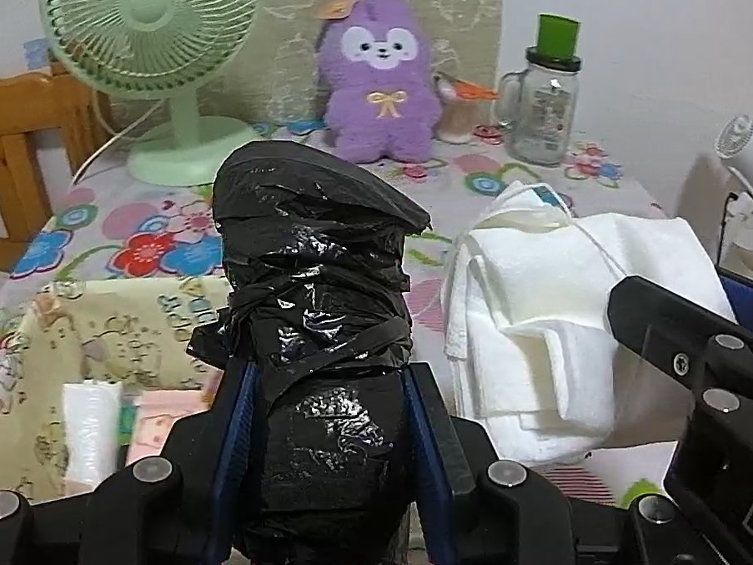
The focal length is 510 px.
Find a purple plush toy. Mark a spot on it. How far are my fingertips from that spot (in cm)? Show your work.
Where the fingertips would meet: pixel (322, 375), depth ~ 13.1 cm
Purple plush toy: pixel (382, 77), depth ~ 57.1 cm
Forward = object depth - fingertip depth = 57.1 - 13.1 = 44.0 cm
Right of the fingertips ~ 6.8 cm
Down from the fingertips ~ -22.5 cm
Total distance = sqrt(forward**2 + right**2 + down**2) = sqrt(44.0**2 + 6.8**2 + (-22.5)**2) = 49.9 cm
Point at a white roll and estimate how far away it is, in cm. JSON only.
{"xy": [92, 431], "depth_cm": 24.4}
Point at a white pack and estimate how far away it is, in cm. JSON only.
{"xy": [536, 310], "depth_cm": 13.4}
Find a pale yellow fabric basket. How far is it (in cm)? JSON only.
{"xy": [52, 327], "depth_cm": 25.0}
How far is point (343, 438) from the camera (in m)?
0.096
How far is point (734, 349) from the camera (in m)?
0.079
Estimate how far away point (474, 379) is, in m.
0.133
